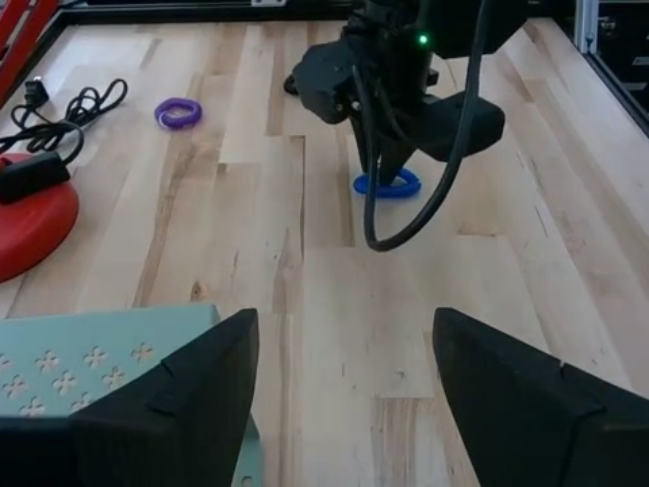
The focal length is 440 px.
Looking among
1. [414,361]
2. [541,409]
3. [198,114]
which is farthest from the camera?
[198,114]

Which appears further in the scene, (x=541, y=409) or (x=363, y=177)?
(x=363, y=177)

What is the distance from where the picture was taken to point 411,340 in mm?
316

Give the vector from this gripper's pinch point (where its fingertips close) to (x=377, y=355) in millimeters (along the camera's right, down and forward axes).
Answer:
(31, 58, 198)

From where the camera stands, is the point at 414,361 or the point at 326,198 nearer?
the point at 414,361

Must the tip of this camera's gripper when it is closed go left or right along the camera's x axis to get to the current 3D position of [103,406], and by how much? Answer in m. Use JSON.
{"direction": "left", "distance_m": 0.037}

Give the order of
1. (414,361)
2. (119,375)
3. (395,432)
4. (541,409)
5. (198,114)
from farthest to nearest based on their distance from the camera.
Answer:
1. (198,114)
2. (414,361)
3. (395,432)
4. (119,375)
5. (541,409)

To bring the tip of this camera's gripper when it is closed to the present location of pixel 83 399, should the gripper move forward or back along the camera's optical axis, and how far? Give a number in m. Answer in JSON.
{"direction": "forward", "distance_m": 0.023}

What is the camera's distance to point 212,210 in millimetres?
397

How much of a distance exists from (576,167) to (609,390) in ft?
1.434

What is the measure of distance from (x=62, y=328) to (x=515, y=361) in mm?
147

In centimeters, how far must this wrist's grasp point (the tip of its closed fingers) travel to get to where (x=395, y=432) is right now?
19.5

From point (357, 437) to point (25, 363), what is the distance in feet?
0.639

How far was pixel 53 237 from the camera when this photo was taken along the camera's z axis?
361 millimetres

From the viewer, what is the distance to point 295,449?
26.6 cm

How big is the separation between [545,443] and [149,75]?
23.60 inches

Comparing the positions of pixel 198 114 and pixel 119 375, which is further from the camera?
pixel 198 114

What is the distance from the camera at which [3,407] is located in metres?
0.132

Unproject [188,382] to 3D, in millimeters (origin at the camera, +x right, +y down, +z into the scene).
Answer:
(-21, 21, 66)

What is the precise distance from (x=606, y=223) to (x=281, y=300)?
0.292m

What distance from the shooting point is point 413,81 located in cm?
33.2

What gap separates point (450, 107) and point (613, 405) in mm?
284

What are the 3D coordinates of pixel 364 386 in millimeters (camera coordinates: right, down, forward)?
(26, 95, 293)

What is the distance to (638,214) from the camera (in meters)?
0.399

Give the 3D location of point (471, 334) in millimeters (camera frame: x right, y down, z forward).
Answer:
(30, 18, 89)

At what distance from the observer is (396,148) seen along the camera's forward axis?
36.3cm

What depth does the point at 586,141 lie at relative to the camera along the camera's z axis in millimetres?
468
